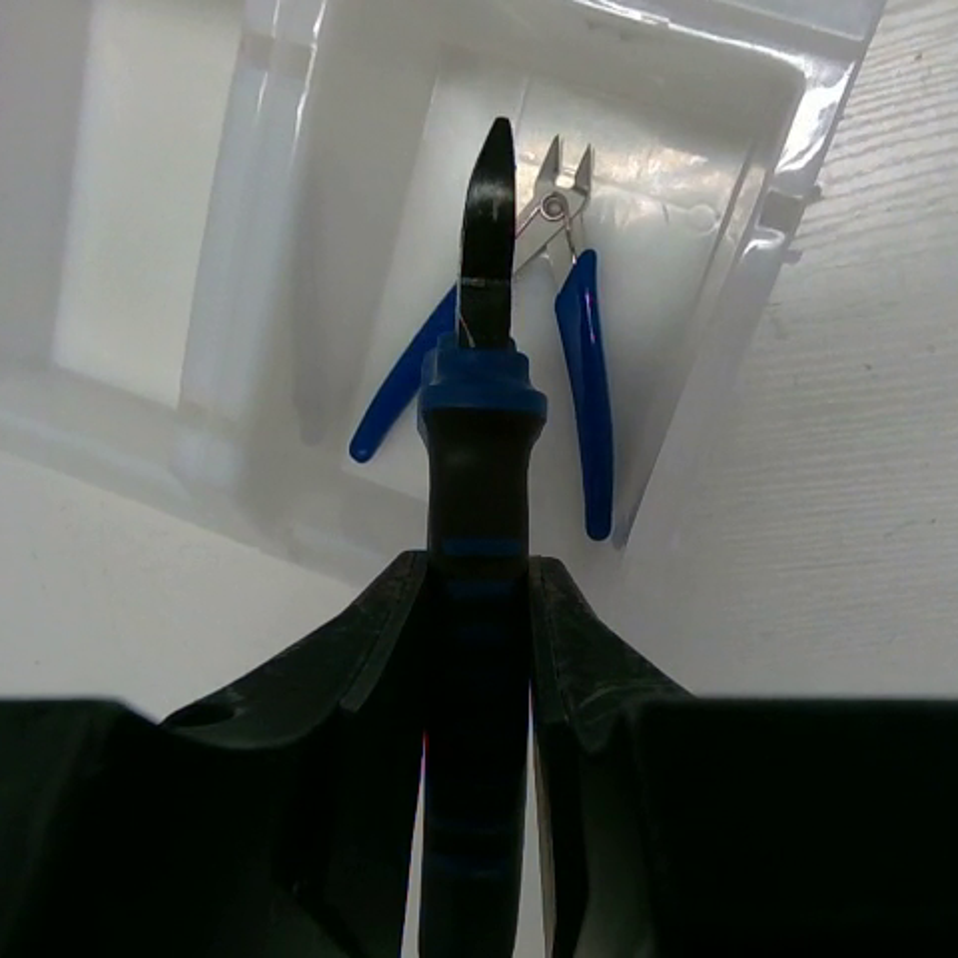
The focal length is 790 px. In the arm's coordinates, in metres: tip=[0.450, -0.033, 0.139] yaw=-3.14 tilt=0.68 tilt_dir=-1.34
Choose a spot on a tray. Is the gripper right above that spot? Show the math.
Tray: at (126, 218)
Going straight down, the gripper lands at: (481, 574)
Gap right in the image ≈ -0.155 m
Gap up in the image ≈ 0.080 m
Image right, in the arm's axes = (cos(yaw), sin(yaw)) = (cos(-3.14), sin(-3.14)) = (-1.000, -0.002)
Image up, in the arm's axes = (-sin(yaw), cos(yaw)) = (0.002, -1.000)
Move = gap right × image right + gap up × image up = -0.155 × (-1.000, -0.002) + 0.080 × (0.002, -1.000) = (0.155, -0.080) m
Target = tip + move = (0.450, -0.033) + (0.155, -0.080) = (0.605, -0.113) m
Length of the move = √(0.155² + (-0.080)²) = 0.174 m
Lined up (within 0.02 m)? 0.174 ≥ 0.02, so no
